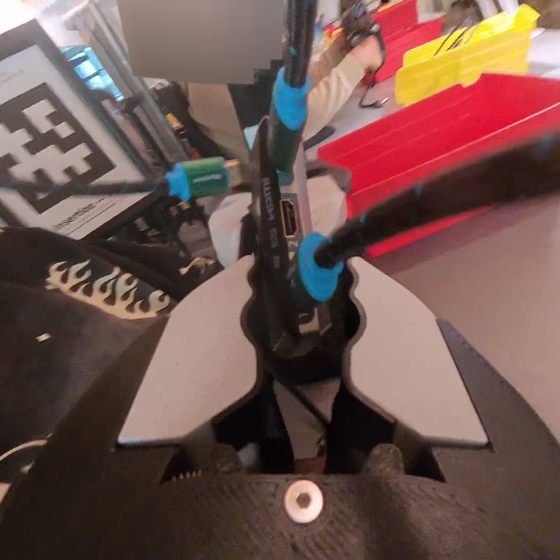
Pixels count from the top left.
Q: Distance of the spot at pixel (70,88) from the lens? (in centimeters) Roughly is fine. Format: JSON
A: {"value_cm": 56}
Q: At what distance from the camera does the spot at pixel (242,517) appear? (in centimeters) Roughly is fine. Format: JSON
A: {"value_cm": 5}
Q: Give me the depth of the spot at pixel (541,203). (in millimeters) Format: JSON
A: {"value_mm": 361}
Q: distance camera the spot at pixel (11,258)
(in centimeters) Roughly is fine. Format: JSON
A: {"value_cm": 34}
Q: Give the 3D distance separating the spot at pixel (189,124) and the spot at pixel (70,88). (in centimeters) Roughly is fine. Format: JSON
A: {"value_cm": 52}
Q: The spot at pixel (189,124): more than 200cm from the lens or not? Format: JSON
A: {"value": false}
